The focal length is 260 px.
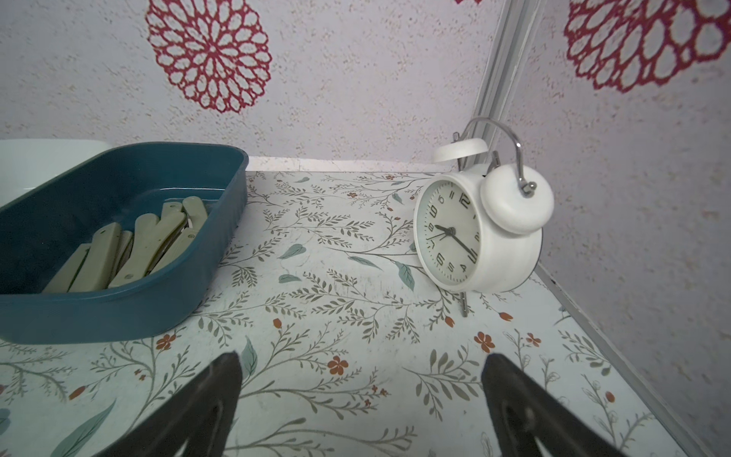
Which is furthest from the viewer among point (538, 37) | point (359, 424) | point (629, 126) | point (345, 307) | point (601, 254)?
point (538, 37)

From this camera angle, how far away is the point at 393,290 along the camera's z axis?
0.260 m

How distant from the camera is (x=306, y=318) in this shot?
0.230 meters

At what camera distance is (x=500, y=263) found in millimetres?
199

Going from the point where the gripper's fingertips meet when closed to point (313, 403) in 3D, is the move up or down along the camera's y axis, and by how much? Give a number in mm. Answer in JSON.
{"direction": "down", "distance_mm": 66}

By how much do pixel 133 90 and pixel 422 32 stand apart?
46.4 cm

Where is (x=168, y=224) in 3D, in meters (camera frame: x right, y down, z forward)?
(-0.208, 0.001, 0.275)

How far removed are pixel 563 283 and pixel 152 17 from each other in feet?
2.174

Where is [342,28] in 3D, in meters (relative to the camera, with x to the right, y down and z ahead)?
(-0.030, -0.278, 0.390)

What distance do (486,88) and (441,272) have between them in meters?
0.355

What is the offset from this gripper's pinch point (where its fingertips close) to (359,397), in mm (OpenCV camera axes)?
(-2, 65, 87)

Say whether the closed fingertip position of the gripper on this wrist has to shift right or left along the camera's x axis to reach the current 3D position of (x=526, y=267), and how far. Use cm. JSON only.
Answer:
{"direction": "right", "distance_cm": 13.1}

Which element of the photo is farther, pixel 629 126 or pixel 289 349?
pixel 629 126

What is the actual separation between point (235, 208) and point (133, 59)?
305 mm

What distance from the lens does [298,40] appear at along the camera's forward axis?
0.393 meters

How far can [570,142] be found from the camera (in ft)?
1.082

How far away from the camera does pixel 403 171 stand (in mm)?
516

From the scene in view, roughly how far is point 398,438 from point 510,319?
0.147 metres

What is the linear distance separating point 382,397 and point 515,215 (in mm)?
151

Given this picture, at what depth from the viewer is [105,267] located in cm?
22.8

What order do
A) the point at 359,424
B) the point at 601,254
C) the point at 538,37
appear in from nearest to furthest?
the point at 359,424
the point at 601,254
the point at 538,37

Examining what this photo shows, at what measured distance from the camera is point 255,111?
1.444ft

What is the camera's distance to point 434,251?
0.264m

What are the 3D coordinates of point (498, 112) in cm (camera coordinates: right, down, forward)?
(24.0, -18.2, 44.8)

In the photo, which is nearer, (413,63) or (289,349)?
(289,349)

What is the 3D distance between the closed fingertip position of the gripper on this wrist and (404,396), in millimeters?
116
